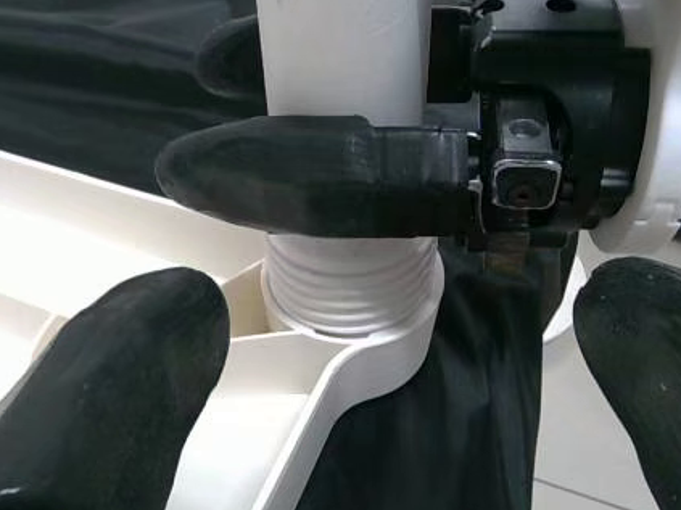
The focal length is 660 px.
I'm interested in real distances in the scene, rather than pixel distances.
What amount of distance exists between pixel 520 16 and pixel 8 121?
8.88 inches

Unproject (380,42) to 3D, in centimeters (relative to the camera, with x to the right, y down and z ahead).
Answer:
(0.8, -4.3, 13.1)

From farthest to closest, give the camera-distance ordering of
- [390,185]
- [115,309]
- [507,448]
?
[507,448] → [390,185] → [115,309]

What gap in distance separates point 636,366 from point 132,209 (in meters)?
0.164

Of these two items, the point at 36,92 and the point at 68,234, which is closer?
the point at 68,234

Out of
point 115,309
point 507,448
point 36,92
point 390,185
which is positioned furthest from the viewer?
point 36,92

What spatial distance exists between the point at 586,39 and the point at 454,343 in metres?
0.107

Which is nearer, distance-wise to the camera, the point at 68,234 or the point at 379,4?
the point at 379,4

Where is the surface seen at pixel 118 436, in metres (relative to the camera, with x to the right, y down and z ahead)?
(-0.022, 0.018, 0.065)

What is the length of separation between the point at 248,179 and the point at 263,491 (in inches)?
2.73

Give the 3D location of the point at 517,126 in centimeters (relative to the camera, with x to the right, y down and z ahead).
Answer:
(3.4, -2.5, 12.4)

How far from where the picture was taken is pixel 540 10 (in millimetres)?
132

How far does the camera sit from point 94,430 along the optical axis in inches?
2.44

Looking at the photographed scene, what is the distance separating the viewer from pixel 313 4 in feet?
0.419

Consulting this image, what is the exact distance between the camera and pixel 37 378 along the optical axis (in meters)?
0.066

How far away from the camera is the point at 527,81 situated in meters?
0.128

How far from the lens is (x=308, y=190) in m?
0.129

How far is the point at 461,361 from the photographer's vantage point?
20.1 cm

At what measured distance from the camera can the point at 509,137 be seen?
0.400ft

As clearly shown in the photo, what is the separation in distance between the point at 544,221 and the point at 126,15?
26.7cm

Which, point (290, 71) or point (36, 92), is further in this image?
point (36, 92)

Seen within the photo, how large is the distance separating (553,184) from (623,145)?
20 mm

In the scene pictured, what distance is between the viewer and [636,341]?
0.277 feet
